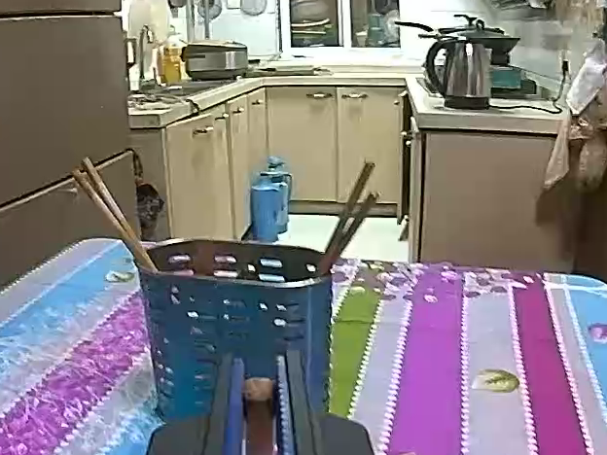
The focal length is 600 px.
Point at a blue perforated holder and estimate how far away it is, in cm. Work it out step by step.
Position in the image: (248, 300)
Opposite edges: (148, 332), (331, 318)
Span in pixels = √((331 - 148)² + (332 - 318)²) = 184 px
True span ≈ 14.2 cm
Depth = focal length · true span / span in pixels = 600 · 14.2 / 184 = 46.3 cm
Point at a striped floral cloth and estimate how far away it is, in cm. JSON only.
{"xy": [513, 393], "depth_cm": 49.3}
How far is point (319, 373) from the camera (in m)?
0.447
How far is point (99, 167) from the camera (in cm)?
136.0
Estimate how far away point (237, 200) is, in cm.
280.5
